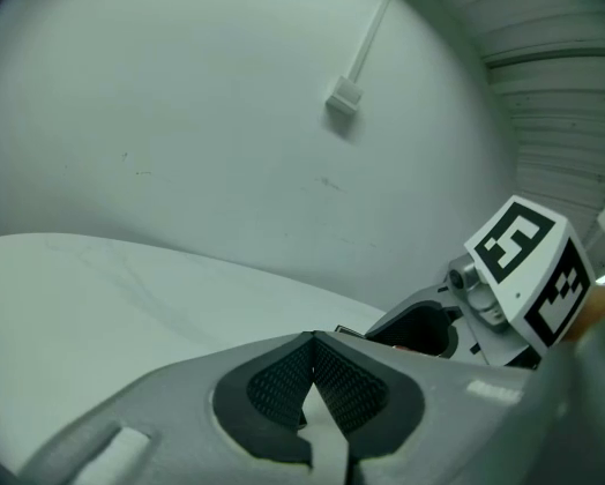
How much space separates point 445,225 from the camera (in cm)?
74.8

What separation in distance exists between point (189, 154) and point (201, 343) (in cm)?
44.8

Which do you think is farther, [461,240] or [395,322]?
[461,240]

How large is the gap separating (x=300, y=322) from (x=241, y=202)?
34.9 cm

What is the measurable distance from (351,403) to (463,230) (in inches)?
48.75

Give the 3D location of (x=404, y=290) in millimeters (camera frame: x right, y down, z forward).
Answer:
(515, 243, 777)

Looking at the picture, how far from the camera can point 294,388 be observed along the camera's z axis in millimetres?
80

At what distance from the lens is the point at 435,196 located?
672 mm

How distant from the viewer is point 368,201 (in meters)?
0.579

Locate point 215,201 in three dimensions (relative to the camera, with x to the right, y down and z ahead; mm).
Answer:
(-240, -113, 453)

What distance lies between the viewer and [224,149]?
1.382ft

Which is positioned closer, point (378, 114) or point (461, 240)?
point (378, 114)

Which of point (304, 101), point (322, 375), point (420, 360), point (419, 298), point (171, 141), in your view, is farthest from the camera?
point (304, 101)

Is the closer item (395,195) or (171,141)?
(171,141)

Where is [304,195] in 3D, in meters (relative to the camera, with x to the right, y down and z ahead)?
(0.004, -0.141, 0.515)

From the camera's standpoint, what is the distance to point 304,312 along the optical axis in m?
0.397

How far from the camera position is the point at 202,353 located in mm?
203

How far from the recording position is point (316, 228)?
0.555 metres

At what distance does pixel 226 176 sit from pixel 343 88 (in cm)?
41.6

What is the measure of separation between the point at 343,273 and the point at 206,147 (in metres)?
0.596

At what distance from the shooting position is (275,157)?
462 mm

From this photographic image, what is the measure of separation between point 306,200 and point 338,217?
0.414 ft

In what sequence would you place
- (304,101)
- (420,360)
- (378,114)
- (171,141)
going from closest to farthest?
1. (420,360)
2. (171,141)
3. (304,101)
4. (378,114)
